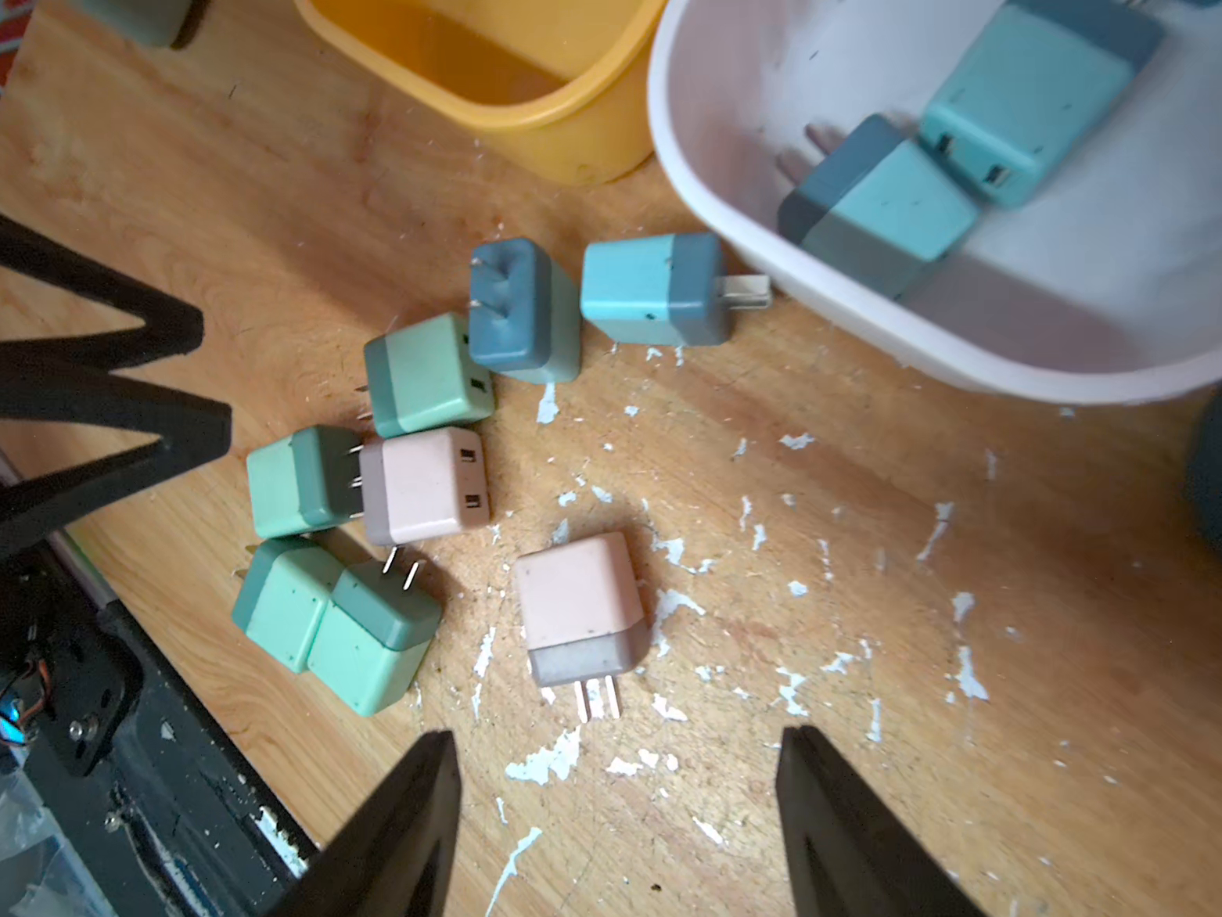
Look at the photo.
Prompt: How much is the width of the teal plug seen at column 380, row 620?
Response: 45 millimetres

